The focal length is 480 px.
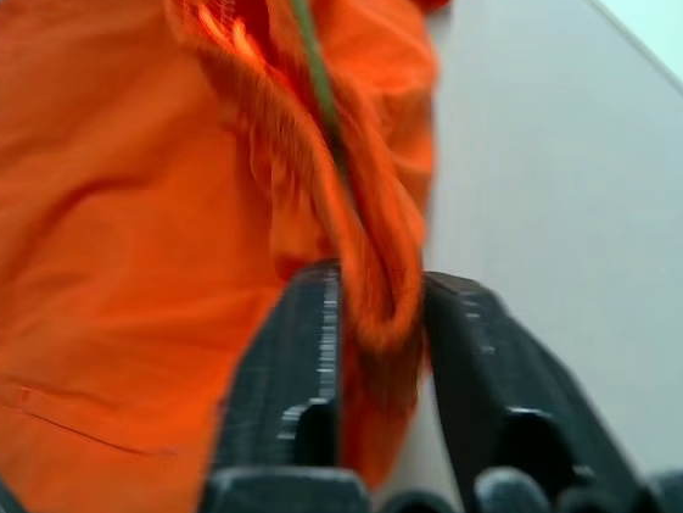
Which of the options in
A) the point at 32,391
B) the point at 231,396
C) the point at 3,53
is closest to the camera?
the point at 231,396

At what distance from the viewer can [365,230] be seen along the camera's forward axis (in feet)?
0.301

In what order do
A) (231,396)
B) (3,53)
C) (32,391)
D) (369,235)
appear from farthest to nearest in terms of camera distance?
(3,53) → (32,391) → (369,235) → (231,396)

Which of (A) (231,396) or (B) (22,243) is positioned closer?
(A) (231,396)

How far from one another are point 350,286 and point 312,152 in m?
0.029

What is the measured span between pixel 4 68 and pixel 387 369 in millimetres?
255

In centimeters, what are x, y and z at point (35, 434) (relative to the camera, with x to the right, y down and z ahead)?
(-10.7, 6.3, 16.8)

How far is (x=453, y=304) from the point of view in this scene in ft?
0.244

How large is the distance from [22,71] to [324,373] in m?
0.249

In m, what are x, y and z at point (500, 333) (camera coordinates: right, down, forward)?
(0.023, 0.011, 0.069)

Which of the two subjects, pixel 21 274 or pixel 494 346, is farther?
pixel 21 274

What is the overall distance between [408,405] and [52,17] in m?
0.265

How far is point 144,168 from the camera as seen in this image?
216 mm

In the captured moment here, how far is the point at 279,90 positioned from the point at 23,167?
6.99 inches

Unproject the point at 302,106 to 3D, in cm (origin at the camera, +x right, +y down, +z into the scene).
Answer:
(-0.8, -3.1, 9.8)

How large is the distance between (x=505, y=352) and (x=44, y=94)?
24.6cm

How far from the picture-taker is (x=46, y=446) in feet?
0.527

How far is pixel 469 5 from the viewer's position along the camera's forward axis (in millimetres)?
272

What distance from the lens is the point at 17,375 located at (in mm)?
178

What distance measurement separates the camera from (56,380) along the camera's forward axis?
177 millimetres

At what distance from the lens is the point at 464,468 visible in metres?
0.070

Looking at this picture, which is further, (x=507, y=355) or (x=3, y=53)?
(x=3, y=53)

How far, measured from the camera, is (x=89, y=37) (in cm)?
23.5
